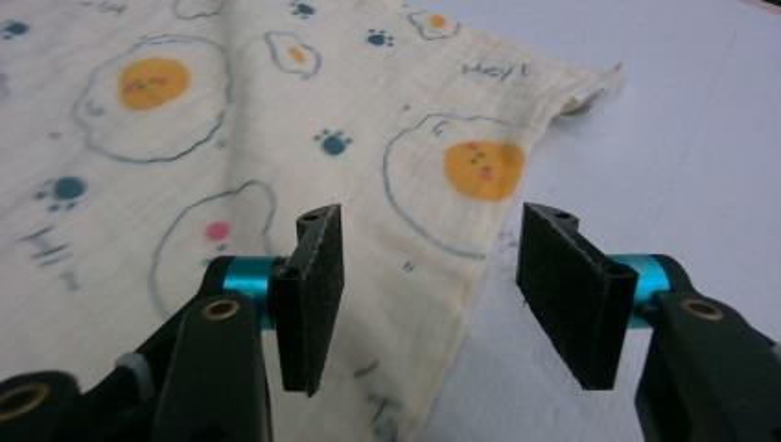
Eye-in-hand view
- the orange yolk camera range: 173 mm
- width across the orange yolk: 34 mm
